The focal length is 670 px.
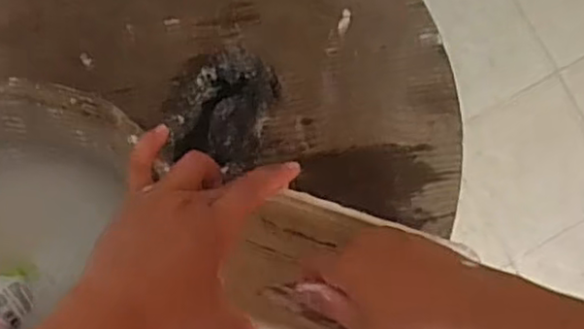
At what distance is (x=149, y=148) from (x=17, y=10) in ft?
0.86

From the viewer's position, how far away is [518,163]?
148.4cm

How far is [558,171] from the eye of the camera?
1506 mm

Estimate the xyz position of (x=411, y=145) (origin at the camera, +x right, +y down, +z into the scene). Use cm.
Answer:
(11.6, -1.9, 66.9)

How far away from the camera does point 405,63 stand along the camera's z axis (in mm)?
678

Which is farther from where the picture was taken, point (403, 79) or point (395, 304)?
point (403, 79)

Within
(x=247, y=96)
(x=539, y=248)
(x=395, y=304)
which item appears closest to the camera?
(x=395, y=304)

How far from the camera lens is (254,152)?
0.62 metres

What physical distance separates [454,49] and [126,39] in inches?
38.19

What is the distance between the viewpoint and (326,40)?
672 millimetres

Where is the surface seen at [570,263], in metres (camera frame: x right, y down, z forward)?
(0.589, 0.211, 1.486)

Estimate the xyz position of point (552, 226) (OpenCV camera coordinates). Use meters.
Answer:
(0.551, 0.133, 1.487)

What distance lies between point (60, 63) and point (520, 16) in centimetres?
115.2

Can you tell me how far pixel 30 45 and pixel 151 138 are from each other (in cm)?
23.4

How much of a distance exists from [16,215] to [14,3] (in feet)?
0.68

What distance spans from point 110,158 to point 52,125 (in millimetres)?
49

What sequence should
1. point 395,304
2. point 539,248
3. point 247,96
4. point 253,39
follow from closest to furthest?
point 395,304 < point 247,96 < point 253,39 < point 539,248

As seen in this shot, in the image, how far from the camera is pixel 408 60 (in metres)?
0.68

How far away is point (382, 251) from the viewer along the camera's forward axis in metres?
0.48

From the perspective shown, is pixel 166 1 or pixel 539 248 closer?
pixel 166 1

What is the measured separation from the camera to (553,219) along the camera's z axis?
1490mm

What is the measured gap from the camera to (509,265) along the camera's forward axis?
4.719 feet

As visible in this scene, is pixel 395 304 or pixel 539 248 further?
pixel 539 248
